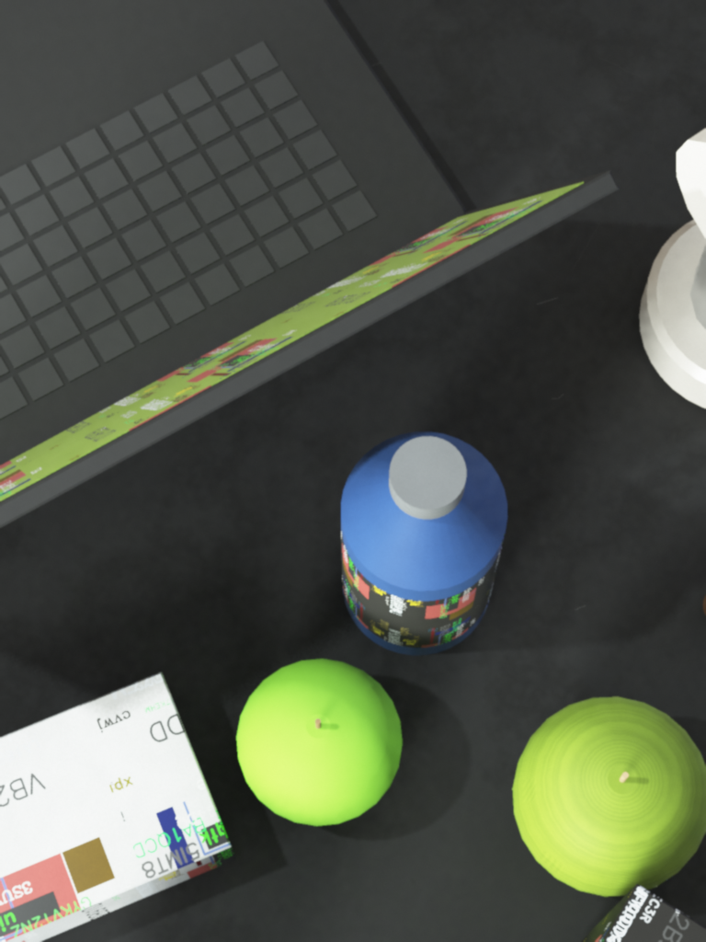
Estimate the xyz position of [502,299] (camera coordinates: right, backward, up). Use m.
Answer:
(0.072, -1.010, 0.083)

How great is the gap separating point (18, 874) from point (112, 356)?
0.248 m

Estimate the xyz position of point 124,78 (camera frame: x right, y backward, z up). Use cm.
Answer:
(-11.3, -103.5, 19.4)

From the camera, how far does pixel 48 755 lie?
90.1 cm

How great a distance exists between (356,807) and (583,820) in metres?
0.098

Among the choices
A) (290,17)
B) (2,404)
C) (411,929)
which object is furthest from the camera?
(290,17)

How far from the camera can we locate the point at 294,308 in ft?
3.174

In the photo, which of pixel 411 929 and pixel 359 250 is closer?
pixel 411 929

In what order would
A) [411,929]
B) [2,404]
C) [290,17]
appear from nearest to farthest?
[411,929] → [2,404] → [290,17]

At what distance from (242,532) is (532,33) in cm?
29.8

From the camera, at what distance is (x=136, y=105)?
1030 millimetres

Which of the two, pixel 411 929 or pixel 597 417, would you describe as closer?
pixel 411 929

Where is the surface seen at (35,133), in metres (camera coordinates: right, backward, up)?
(-0.155, -1.025, 0.165)

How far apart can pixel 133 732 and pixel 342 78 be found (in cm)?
34.5

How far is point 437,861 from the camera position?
92.5cm

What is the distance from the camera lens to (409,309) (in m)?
1.009

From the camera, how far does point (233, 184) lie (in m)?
1.015

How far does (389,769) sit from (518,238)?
23.9 cm

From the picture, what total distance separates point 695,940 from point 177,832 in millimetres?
259

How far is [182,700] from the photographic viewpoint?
37.32 inches

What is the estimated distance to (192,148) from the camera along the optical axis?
1022 millimetres

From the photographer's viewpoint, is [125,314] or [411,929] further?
[125,314]

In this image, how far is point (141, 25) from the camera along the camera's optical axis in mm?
1044
